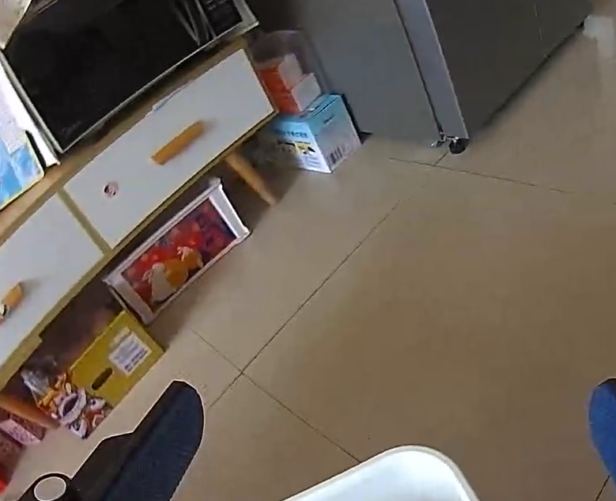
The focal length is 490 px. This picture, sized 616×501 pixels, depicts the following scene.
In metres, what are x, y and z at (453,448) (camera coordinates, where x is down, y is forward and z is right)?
(0.251, 0.559, 0.176)

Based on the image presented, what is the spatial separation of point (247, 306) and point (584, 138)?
759 millimetres

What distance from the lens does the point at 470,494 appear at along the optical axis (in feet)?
0.88

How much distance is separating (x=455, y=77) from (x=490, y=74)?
129 mm

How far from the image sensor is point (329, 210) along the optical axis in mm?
1063

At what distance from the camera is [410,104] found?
3.308 feet

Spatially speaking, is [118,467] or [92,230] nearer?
[118,467]

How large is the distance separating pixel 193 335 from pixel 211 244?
22.7cm

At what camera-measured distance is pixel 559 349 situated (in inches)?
22.89

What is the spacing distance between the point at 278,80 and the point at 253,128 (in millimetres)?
140

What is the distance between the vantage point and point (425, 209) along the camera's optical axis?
0.92m

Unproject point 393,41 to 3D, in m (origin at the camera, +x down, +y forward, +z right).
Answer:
(-0.420, 0.906, 0.159)

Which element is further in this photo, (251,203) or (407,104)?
(251,203)

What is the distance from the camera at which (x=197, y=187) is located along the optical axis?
1059 millimetres

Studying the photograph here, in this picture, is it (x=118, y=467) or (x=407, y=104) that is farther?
(x=407, y=104)

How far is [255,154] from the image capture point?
1.33m

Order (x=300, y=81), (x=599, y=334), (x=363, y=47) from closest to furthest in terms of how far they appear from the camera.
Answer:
1. (x=599, y=334)
2. (x=363, y=47)
3. (x=300, y=81)

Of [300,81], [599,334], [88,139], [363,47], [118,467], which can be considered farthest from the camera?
[300,81]

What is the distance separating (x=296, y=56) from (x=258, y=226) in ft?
1.36

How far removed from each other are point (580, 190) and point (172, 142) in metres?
0.78

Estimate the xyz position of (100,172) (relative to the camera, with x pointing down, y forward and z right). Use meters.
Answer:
(-0.147, 0.871, -0.404)

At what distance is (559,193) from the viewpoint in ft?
2.57

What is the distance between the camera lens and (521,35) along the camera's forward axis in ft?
3.25
